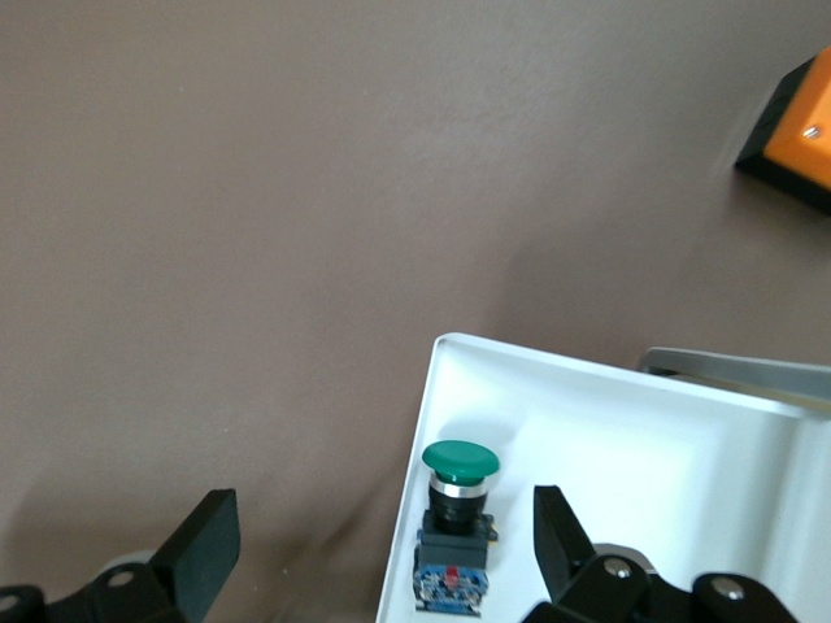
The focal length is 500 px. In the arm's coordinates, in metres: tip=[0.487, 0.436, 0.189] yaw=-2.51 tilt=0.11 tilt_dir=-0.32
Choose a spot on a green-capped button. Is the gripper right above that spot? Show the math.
Green-capped button: at (462, 464)
Going straight down, the gripper lands at: (418, 392)
Error right in the picture ≈ 0.028 m
Error up in the picture ≈ -0.014 m
Picture right, in the arm's axes = (cos(yaw), sin(yaw)) = (cos(-2.51), sin(-2.51)) = (-0.807, -0.590)
Picture up, in the arm's axes = (-sin(yaw), cos(yaw)) = (0.590, -0.807)
Move = error right · picture right + error up · picture up = 0.028 · (-0.807, -0.590) + (-0.014) · (0.590, -0.807) = (-0.031, -0.005) m
Target = tip + move = (0.487, 0.436) + (-0.031, -0.005) = (0.456, 0.431) m
Distance to move = √((-0.031)² + (-0.005)²) = 0.031 m
Lined up (within 0.02 m)? 0.031 ≥ 0.02, so no
